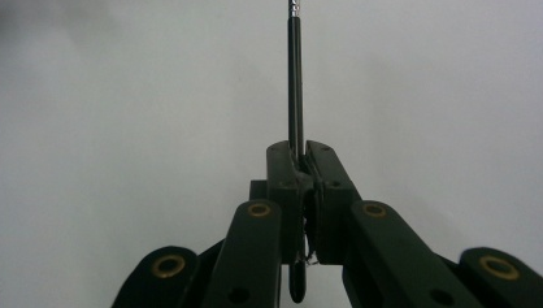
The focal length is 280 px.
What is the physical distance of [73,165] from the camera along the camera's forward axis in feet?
0.66

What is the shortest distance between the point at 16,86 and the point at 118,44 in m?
0.09

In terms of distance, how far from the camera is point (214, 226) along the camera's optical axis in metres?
0.17

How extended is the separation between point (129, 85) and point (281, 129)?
132mm

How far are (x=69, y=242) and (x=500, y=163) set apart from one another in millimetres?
269

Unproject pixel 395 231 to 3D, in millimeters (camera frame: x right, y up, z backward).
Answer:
(28, -18, -64)

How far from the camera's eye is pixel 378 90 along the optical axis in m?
0.20

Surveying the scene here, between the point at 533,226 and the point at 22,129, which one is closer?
the point at 533,226

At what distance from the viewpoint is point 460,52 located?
0.666ft

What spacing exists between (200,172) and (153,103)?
0.07 m

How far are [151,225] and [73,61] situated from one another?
0.572 feet

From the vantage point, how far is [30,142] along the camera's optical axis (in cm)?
21.3

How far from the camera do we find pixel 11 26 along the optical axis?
0.27 meters

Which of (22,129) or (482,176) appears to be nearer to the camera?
(482,176)

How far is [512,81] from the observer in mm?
189

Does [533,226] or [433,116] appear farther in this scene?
[433,116]

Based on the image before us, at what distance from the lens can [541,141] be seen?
6.69 inches

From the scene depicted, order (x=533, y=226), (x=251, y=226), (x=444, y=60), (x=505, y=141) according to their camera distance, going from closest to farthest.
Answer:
(x=251, y=226) → (x=533, y=226) → (x=505, y=141) → (x=444, y=60)

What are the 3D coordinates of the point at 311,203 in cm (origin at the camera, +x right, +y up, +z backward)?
(1.2, -1.5, -8.4)

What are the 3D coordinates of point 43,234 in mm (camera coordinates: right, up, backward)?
(-147, -52, -181)

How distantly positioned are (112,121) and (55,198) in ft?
0.21

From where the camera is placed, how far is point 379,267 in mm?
56

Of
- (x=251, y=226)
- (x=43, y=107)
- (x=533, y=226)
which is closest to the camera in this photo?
(x=251, y=226)
